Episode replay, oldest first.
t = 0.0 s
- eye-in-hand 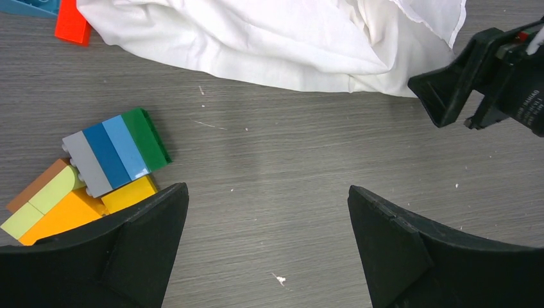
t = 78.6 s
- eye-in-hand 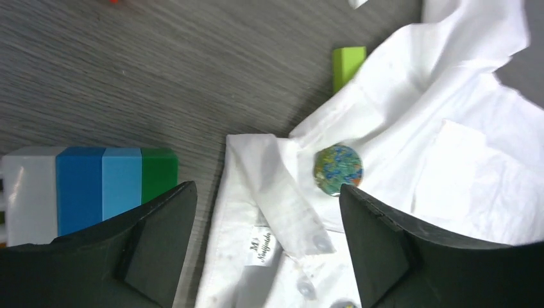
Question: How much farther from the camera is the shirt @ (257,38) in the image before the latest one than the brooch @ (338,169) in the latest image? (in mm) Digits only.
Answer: 47

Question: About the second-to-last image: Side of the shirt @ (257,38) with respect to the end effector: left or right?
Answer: left

